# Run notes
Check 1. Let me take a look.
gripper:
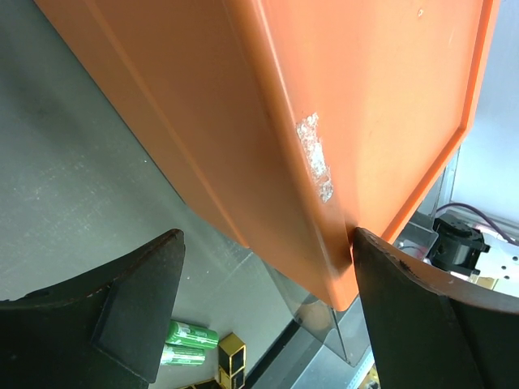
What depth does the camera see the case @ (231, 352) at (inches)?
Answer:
Approx. 13.6 inches
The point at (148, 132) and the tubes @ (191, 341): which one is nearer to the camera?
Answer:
The point at (148, 132)
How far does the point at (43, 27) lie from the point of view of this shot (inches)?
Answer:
Approx. 5.9 inches
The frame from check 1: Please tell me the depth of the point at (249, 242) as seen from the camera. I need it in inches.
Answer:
Approx. 7.4 inches
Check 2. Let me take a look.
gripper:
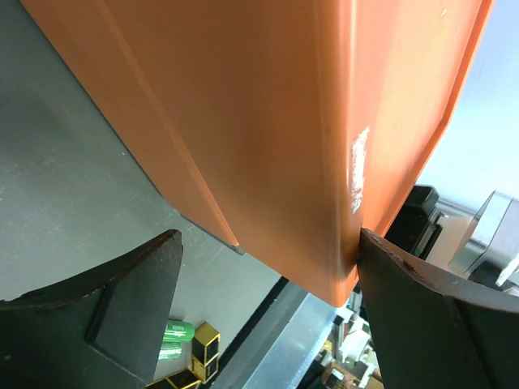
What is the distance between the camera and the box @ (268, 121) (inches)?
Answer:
Approx. 3.3 inches
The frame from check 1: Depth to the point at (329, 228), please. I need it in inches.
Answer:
Approx. 4.5 inches
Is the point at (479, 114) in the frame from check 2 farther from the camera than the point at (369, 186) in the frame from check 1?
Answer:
Yes
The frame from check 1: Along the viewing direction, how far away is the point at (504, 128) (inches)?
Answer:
Approx. 27.0 inches
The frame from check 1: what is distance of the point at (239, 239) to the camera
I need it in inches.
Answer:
Approx. 8.1 inches
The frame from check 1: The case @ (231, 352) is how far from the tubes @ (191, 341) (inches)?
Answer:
Approx. 2.9 inches
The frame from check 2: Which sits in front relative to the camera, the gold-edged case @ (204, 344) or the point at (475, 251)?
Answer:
The point at (475, 251)
